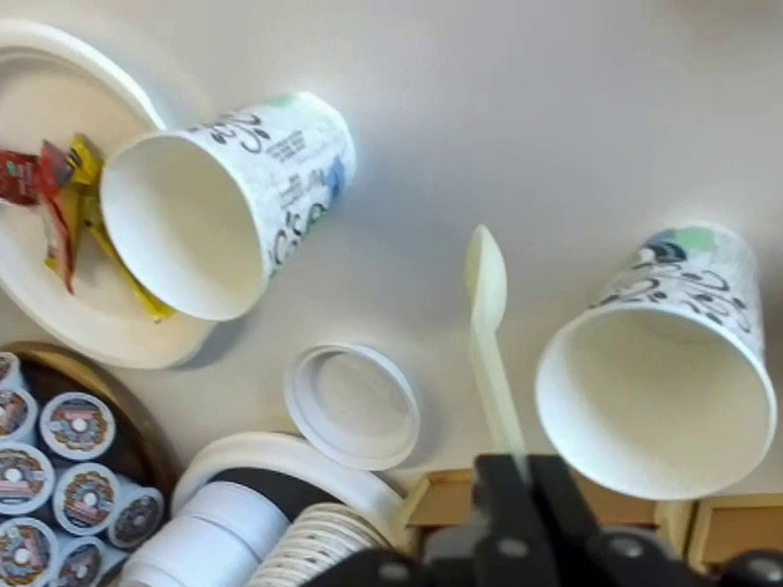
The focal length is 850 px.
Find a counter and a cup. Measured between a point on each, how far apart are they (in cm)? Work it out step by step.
Counter: at (532, 127), depth ≈ 40.0 cm
Cup: at (666, 375), depth ≈ 40.3 cm
Difference across the image ≈ 13.3 cm
Depth difference = 40.3 - 40.0 = 0.3 cm
Distance = sqrt(difference across the image^2 + depth difference^2) = sqrt(13.3^2 + 0.3^2) = 13.3 cm
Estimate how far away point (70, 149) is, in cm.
53.5
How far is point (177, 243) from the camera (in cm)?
41.6
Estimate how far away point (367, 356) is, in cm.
50.7
